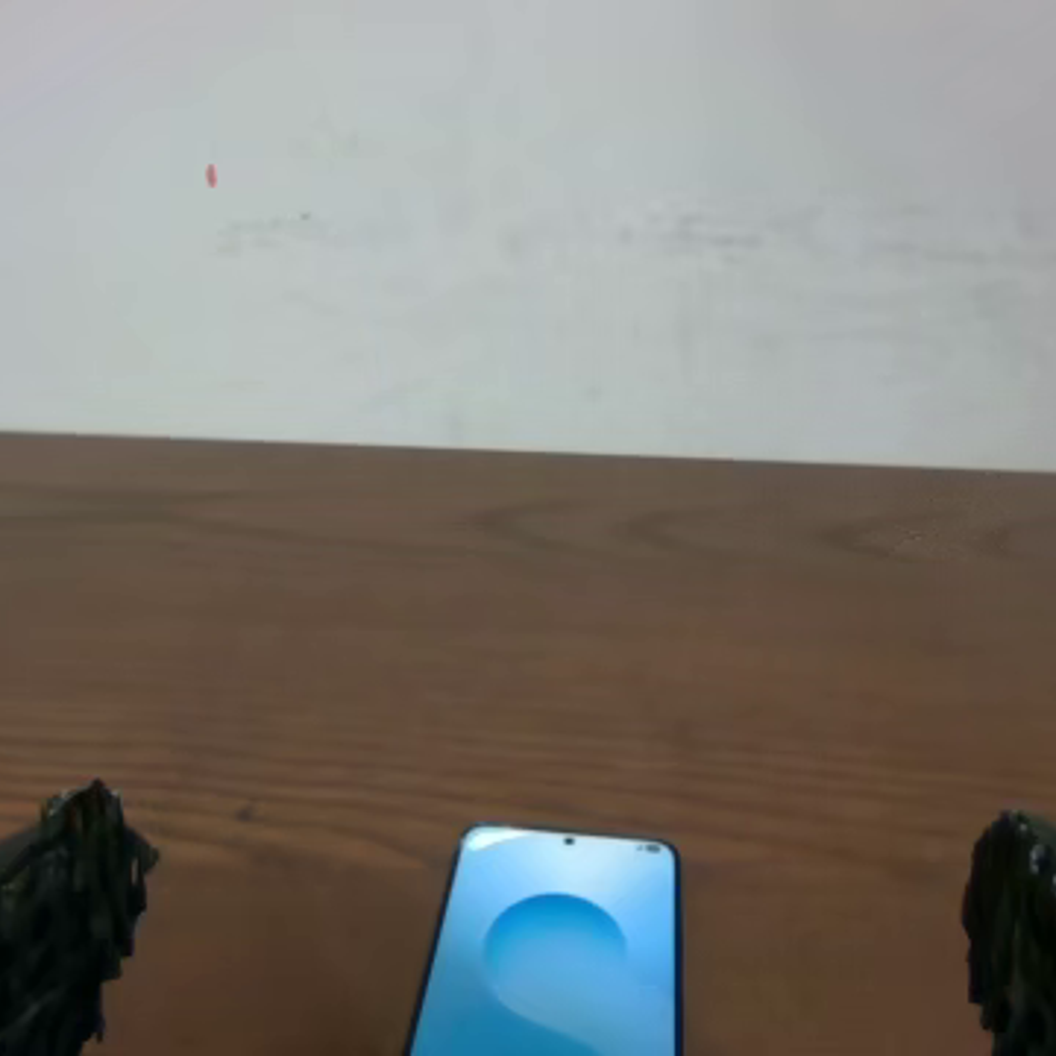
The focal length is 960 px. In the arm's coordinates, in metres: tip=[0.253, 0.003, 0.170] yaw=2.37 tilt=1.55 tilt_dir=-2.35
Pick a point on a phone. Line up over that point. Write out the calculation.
Phone: pixel (555, 957)
Spot straight below the gripper: below the picture
Error right in the picture ≈ 0.009 m
Error up in the picture ≈ 0.123 m
Picture right, in the arm's axes = (cos(yaw), sin(yaw)) = (cos(2.37), sin(2.37)) = (-0.717, 0.697)
Picture up, in the arm's axes = (-sin(yaw), cos(yaw)) = (-0.697, -0.717)
Move = error right × picture right + error up × picture up = 0.009 × (-0.717, 0.697) + 0.123 × (-0.697, -0.717) = (-0.092, -0.082) m
New position = tip + move = (0.253, 0.003) + (-0.092, -0.082) = (0.161, -0.079) m
Distance to move = √((-0.092)² + (-0.082)²) = 0.123 m
Lined up before the move (within 0.02 m)? 0.123 ≥ 0.02, so no
